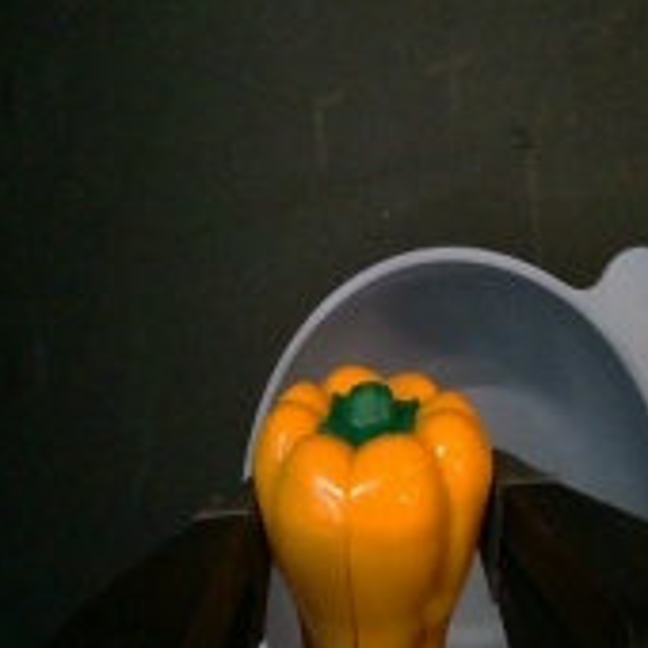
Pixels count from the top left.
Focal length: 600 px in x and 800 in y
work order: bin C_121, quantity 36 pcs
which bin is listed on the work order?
C_121
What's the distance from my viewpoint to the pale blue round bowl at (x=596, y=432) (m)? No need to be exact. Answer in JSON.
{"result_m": 0.16}
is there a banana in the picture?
no, there isn't
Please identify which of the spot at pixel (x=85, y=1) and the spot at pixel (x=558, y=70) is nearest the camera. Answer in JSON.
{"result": "spot at pixel (x=558, y=70)"}
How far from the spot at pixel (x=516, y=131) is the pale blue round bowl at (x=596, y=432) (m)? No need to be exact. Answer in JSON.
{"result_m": 0.07}
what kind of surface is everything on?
it's a dark, slightly scuffed surface.
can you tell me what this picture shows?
a gripper is holding a shiny orange toy bell pepper with a green top above a pale grey-blue round container.
